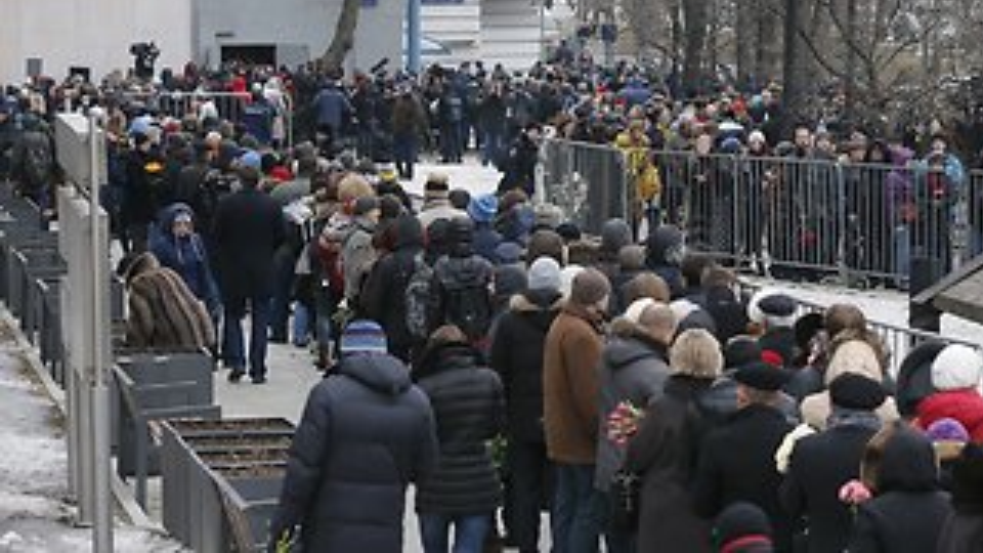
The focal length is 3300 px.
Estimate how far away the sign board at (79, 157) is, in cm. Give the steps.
Endpoints: (77, 112), (82, 191)
Actual size ≈ 41.0 cm
Apparent size = sqrt((82 - 77)^2 + (191 - 112)^2) = 79 px
Depth = focal length * actual size / apparent size = 3300 * 41.0 / 79 = 1712.7 cm
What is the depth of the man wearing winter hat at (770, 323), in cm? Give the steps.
Endpoints: (773, 289), (770, 360)
Actual size ≈ 34.9 cm
Apparent size = sqrt((773 - 770)^2 + (360 - 289)^2) = 71 px
Depth = focal length * actual size / apparent size = 3300 * 34.9 / 71 = 1622.1 cm
